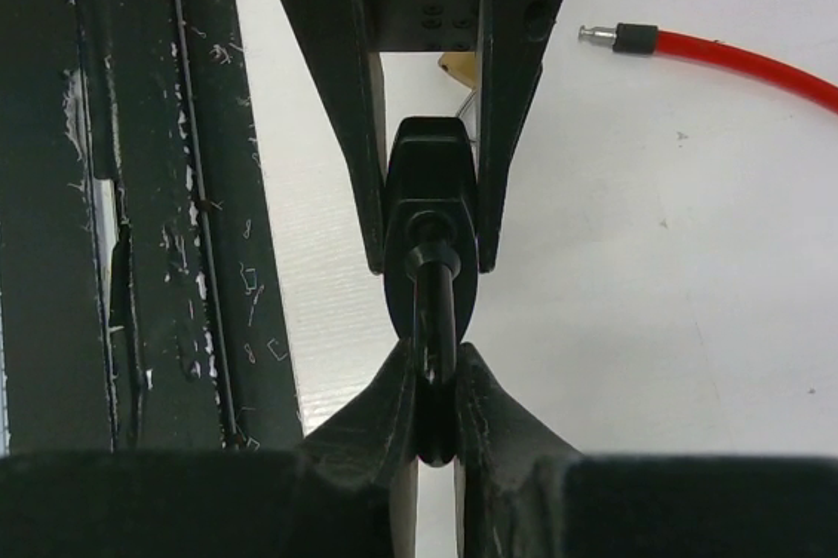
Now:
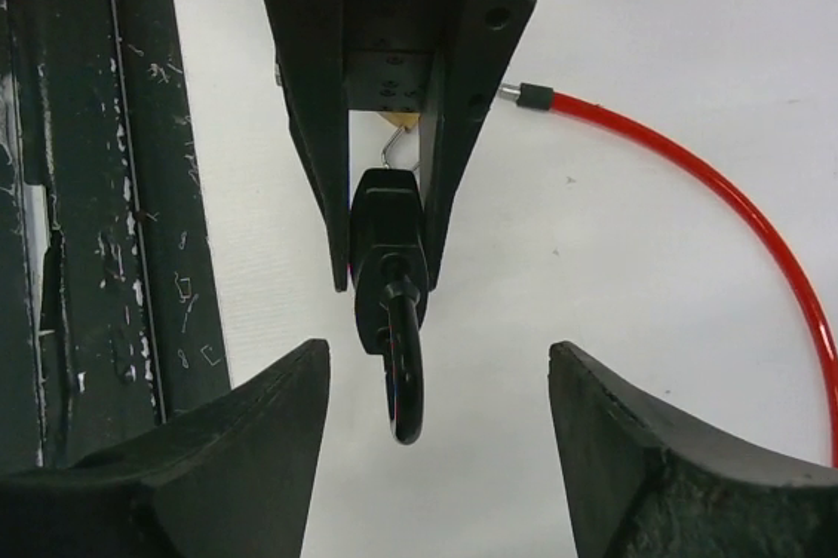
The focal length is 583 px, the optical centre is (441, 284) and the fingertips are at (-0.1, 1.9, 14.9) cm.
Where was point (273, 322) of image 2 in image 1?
[338, 314]
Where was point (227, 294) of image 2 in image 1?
[290, 285]
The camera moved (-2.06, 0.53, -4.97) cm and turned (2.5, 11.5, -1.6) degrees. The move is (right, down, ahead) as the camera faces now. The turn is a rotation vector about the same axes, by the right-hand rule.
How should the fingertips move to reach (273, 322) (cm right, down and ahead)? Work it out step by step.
Same point in image 1: (338, 314)
Lens distortion: small
With the camera's turn undone = (338, 314) rotated by (-2.5, -11.5, 1.6) degrees = (209, 337)
Disparity in x = 209 - 273 = -64 px
Pixels from centre = 209 - 441 = -232 px
Depth = (focal length * move right - pixels from centre * move ahead) / disparity = (583 * (-2.06) - (-232) * (-4.97)) / (-64) = (-1200.98 - 1153.04) / (-64) = -2354.02 / (-64) = 36.8 cm
Right of the camera = (x - centre x) * depth / focal length = (273 - 441) * 36.8 / 583 = -10.6 cm
Down from the camera = (y - centre y) * depth / focal length = (322 - 284) * 36.8 / 583 = 2.4 cm
Offset = (right, down, depth) - fingertips = (-10.6, 2.4, 36.8) - (-0.1, 1.9, 14.9) = (-10.5, 0.5, 21.9) cm
Is that point where the fingertips would close? no
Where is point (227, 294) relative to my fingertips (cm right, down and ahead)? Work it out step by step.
Same point in image 1: (290, 285)
Lens distortion: small
With the camera's turn undone = (290, 285) rotated by (-2.5, -11.5, 1.6) degrees = (156, 305)
Disparity in x = 156 - 227 = -71 px
Pixels from centre = 156 - 441 = -285 px
Depth = (focal length * move right - pixels from centre * move ahead) / disparity = (583 * (-2.06) - (-285) * (-4.97)) / (-71) = (-1200.98 - 1416.45) / (-71) = -2617.43 / (-71) = 36.9 cm
Right of the camera = (x - centre x) * depth / focal length = (227 - 441) * 36.9 / 583 = -13.5 cm
Down from the camera = (y - centre y) * depth / focal length = (294 - 284) * 36.9 / 583 = 0.6 cm
Offset = (right, down, depth) - fingertips = (-13.5, 0.6, 36.9) - (-0.1, 1.9, 14.9) = (-13.4, -1.3, 22.0) cm
Is that point where the fingertips would close? no
